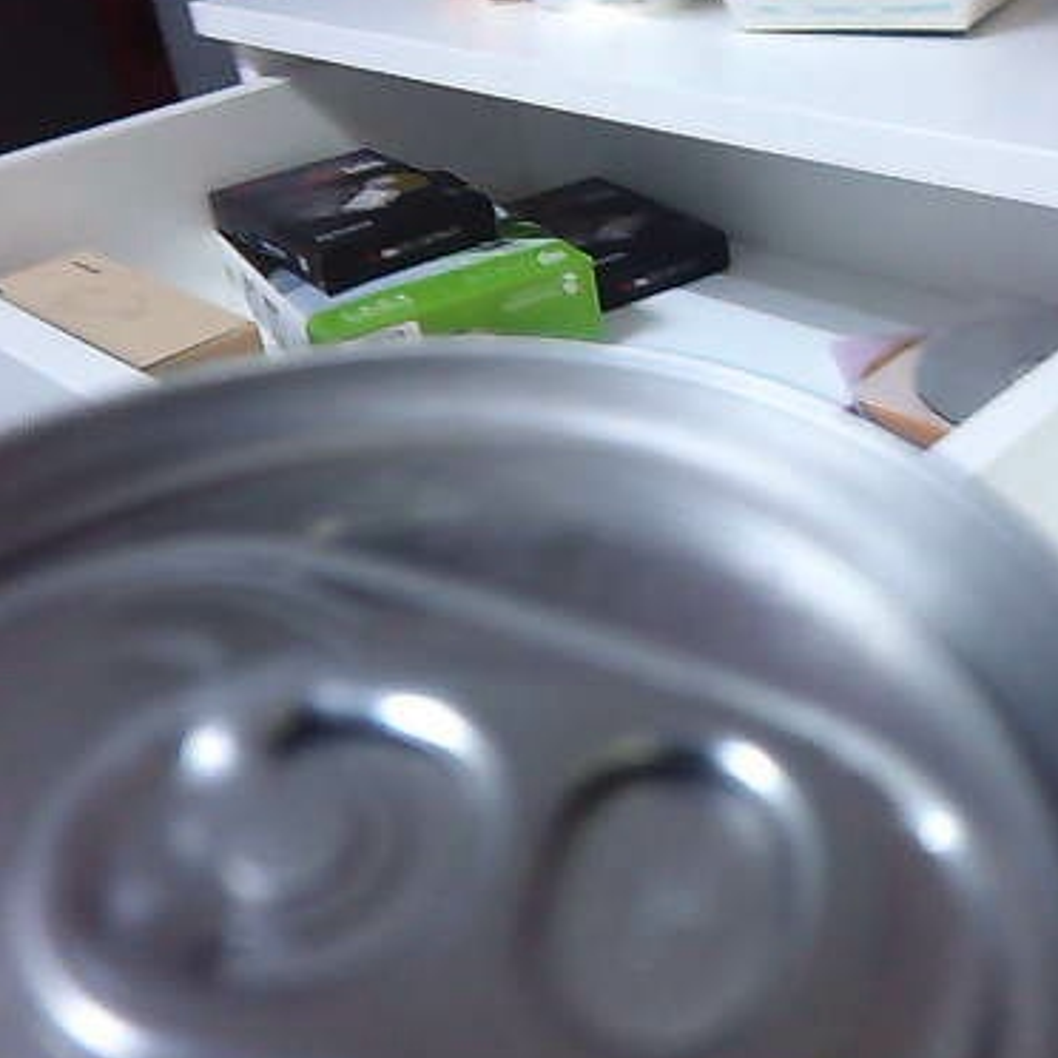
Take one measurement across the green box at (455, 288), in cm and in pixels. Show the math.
Real span ≈ 11.1 cm
Endpoints: (356, 291), (594, 286)
Span in pixels = √((594 - 356)² + (291 - 286)²) = 238 px
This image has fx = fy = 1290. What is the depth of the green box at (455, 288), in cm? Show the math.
Depth = focal length · real span / span in pixels = 1290 · 11.1 / 238 = 60.2 cm
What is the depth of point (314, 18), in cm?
67.8
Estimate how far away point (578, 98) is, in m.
0.559
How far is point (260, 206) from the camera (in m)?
0.662
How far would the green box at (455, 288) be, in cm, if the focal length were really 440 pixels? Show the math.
Depth = focal length · real span / span in pixels = 440 · 11.1 / 238 = 20.5 cm
